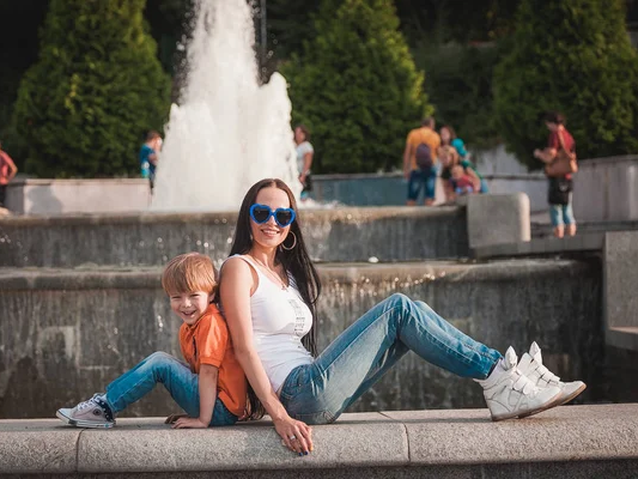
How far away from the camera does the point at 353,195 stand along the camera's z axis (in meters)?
19.8

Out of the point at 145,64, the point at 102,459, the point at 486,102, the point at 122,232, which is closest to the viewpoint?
the point at 102,459

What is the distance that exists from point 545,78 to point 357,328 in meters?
15.5

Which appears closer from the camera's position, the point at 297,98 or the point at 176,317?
the point at 176,317

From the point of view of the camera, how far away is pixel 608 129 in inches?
710

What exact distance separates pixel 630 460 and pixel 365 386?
3.45 ft

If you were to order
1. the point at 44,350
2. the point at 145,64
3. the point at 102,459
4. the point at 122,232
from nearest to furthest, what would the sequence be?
the point at 102,459 → the point at 44,350 → the point at 122,232 → the point at 145,64

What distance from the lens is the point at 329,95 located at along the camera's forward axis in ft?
69.9

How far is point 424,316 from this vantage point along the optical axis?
4269 mm

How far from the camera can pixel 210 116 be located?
17.9m

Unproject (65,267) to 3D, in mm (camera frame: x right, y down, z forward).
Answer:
(-2342, 260, 10169)

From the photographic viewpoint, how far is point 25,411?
7484 millimetres

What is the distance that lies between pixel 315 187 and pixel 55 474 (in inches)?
627

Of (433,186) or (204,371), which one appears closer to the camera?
(204,371)

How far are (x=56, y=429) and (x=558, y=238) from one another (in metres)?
5.32

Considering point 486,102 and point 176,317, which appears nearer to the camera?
point 176,317

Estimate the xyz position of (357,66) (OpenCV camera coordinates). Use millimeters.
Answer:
(744, -3362, 21460)

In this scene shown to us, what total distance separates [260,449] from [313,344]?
2.33ft

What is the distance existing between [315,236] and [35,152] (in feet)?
38.7

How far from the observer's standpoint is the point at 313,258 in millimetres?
10336

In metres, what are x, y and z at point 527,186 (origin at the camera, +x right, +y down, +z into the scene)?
(3.83, -0.98, 20.34)

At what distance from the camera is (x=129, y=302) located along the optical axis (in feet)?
24.9

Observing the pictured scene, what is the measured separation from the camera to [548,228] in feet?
51.1
